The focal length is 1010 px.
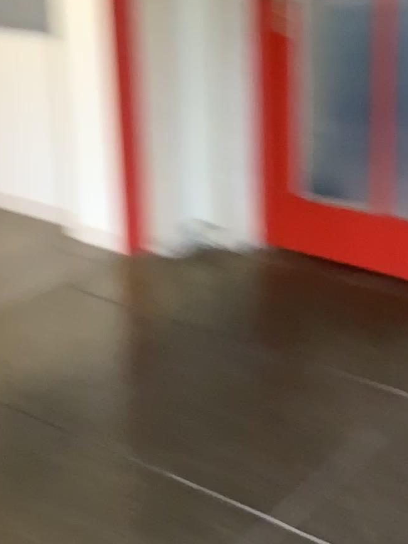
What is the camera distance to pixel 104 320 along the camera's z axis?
344 cm

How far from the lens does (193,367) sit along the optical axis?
3.09 metres

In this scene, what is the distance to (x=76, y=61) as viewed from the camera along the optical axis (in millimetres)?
3851

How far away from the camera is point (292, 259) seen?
3.89 meters

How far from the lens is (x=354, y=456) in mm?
2590

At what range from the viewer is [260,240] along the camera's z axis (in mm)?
3970

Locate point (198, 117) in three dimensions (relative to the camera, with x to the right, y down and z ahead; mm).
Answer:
(-21, -582, 3800)

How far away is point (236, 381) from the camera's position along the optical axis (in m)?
3.00

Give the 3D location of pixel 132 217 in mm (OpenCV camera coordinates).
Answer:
(-275, -215, 3943)

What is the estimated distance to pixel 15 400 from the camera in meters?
2.95

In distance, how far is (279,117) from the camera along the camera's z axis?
373 centimetres
